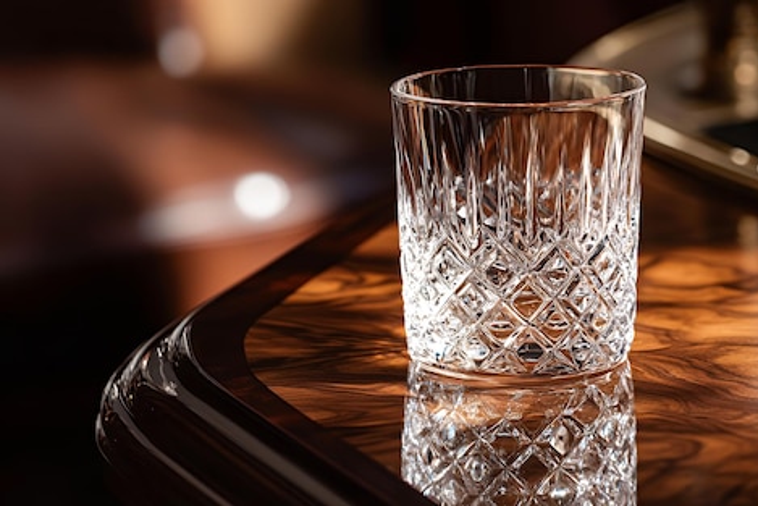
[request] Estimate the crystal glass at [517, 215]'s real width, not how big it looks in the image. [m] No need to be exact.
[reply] 0.08 m
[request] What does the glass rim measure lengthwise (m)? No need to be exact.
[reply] 0.08 m
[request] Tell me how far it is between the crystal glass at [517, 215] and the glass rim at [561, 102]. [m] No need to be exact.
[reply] 0.04 m
